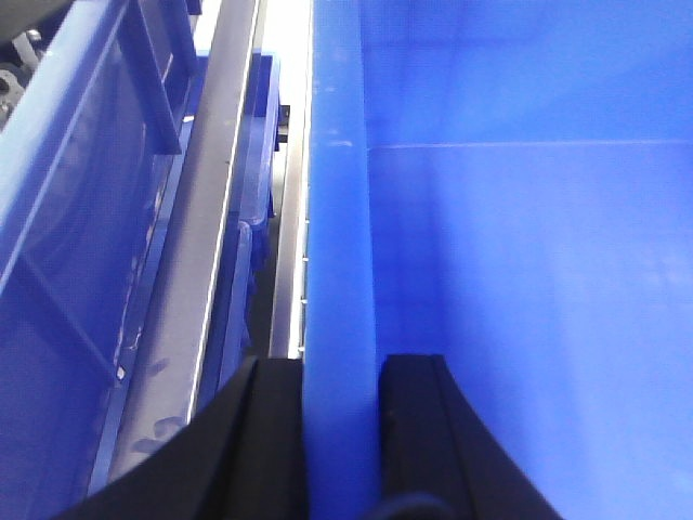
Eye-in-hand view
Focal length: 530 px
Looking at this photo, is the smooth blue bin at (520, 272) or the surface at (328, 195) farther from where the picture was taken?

smooth blue bin at (520, 272)

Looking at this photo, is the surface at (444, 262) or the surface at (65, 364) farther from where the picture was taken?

surface at (444, 262)

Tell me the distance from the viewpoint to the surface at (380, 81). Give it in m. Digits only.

0.289

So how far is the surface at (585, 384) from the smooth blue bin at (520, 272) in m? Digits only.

0.064

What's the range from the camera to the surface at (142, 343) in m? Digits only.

0.304

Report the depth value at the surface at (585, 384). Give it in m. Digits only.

0.271

